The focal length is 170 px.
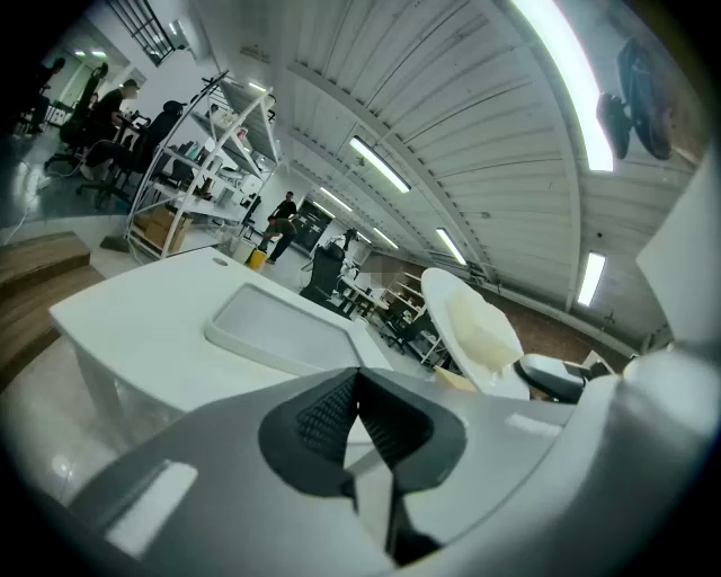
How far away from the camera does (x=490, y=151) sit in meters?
1.14

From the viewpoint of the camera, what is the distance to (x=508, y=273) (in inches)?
106.04

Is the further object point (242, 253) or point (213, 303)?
point (242, 253)

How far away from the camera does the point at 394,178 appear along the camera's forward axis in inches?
79.97

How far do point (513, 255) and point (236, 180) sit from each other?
4.23 m

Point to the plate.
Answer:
(451, 300)

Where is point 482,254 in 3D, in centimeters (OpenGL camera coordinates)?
(231.7, 60.1, -273.7)

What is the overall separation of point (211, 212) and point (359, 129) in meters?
2.18

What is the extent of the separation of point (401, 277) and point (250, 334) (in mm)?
4057

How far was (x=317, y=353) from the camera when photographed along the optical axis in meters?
0.34

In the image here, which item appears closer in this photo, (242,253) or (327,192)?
(242,253)

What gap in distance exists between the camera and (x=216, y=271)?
0.37 meters

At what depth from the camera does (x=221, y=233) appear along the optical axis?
1.92 meters

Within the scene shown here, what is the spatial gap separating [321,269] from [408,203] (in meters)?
2.37

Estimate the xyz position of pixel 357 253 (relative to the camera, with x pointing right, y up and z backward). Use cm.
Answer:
(-2.2, 83.1, -418.4)

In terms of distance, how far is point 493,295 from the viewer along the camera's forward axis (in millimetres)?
3117

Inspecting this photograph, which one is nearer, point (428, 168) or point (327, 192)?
point (428, 168)

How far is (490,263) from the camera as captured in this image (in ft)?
9.50
